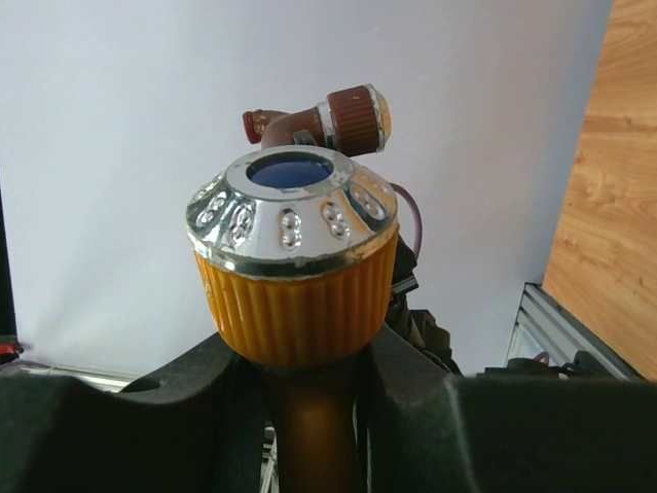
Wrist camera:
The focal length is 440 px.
- farther target (pixel [330, 427], pixel [516, 277]): pixel [516, 277]
- pixel [487, 133] depth estimate (mm): 684
- est. distance pixel [487, 133] to pixel [93, 362] (mm): 824
- deeper of pixel [555, 76] and pixel [278, 296]: pixel [555, 76]
- pixel [93, 362] camera range (mm): 850
